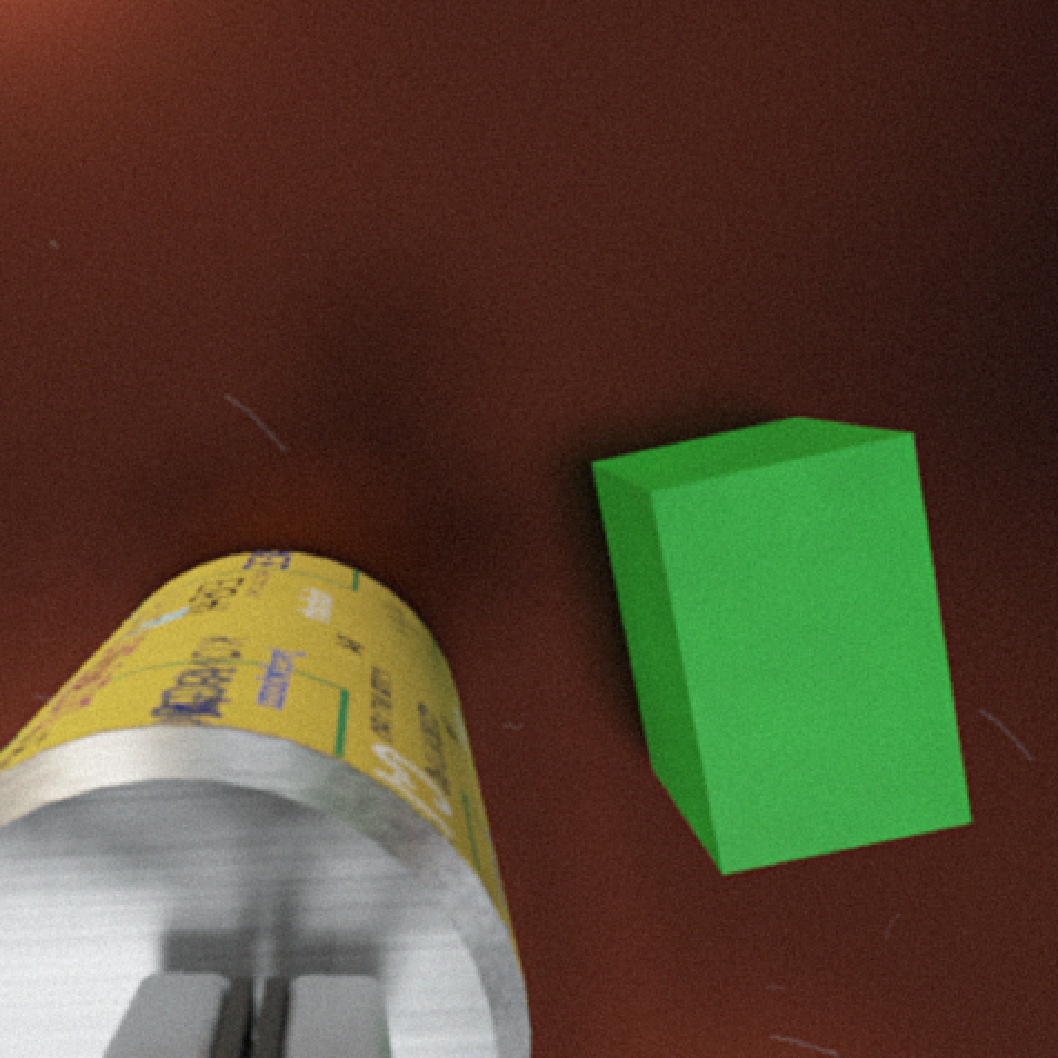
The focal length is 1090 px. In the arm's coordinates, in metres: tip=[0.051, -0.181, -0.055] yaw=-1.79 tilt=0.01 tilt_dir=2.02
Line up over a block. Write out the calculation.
Block: pixel (785, 636)
Spot straight below the gripper: (264, 1011)
Gap right in the image ≈ 0.075 m
Gap up in the image ≈ 0.025 m
Image right, in the arm's axes = (cos(yaw), sin(yaw)) = (cos(-1.79), sin(-1.79)) = (-0.217, -0.976)
Image up, in the arm's axes = (-sin(yaw), cos(yaw)) = (0.976, -0.217)
Move = gap right * image right + gap up * image up = 0.075 * (-0.217, -0.976) + 0.025 * (0.976, -0.217) = (0.008, -0.079) m
New position = tip + move = (0.051, -0.181) + (0.008, -0.079) = (0.059, -0.260) m
Distance to move = sqrt(0.008^2 + (-0.079)^2) = 0.079 m
Lined up before moving (within 0.02 m)? 0.079 >= 0.02, so no
